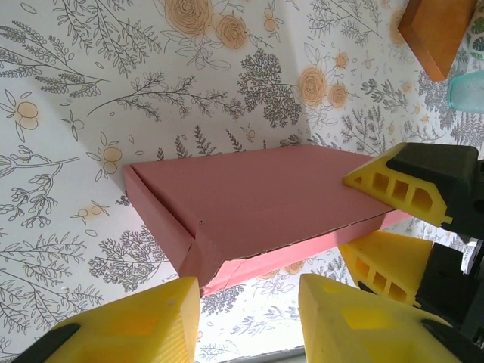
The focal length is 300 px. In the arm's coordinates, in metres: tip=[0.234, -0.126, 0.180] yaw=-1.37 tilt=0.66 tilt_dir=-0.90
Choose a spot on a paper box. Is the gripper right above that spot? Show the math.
Paper box: pixel (236, 217)
Where the gripper would land: (209, 259)
Offset right in the picture: about 0.021 m
Offset up in the picture: about 0.010 m
Picture right, in the arm's axes = (cos(yaw), sin(yaw)) = (cos(-1.37), sin(-1.37)) = (0.199, -0.980)
Picture up, in the arm's axes = (-sin(yaw), cos(yaw)) = (0.980, 0.199)
Move = offset right * picture right + offset up * picture up = 0.021 * (0.199, -0.980) + 0.010 * (0.980, 0.199) = (0.014, -0.019) m
New position = tip + move = (0.234, -0.126) + (0.014, -0.019) = (0.248, -0.145) m
Length of the move = sqrt(0.014^2 + (-0.019)^2) = 0.024 m
Lined up (within 0.02 m)? 0.024 >= 0.02, so no
